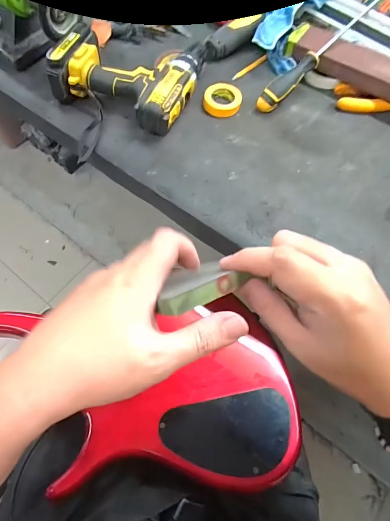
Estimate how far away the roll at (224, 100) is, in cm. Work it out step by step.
Opposite edges: (202, 99), (242, 99)
Actual span ~ 6.5 cm
Span in the image = 242 - 202 = 40 px
Focal length ~ 310 px
Distance = focal length * actual span / span in the image = 310 * 6.5 / 40 = 50.4 cm
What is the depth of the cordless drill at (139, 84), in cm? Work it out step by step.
Opposite edges: (48, 51), (190, 98)
Actual span ~ 23.9 cm
Span in the image = sqrt((190 - 48)**2 + (98 - 51)**2) = 150 px
Distance = focal length * actual span / span in the image = 310 * 23.9 / 150 = 49.4 cm
